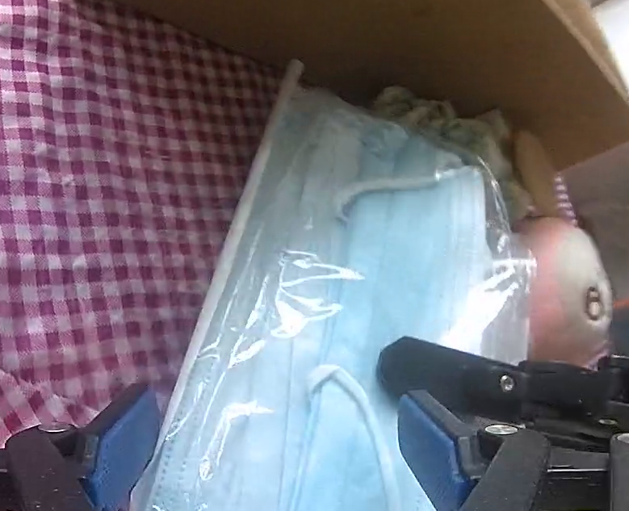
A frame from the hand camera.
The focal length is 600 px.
What's the 3D distance pixel (1, 434) to pixel (150, 186)? A rough figure will do. Write numbers in words. -> nine centimetres
What's the 3D distance pixel (188, 245) to pixel (235, 209)? A rough figure will do. Write numbers in words. -> three centimetres
What's the 3D distance pixel (568, 475) to pixel (288, 195)? A rough figure will do. Write numbers in words. -> fifteen centimetres
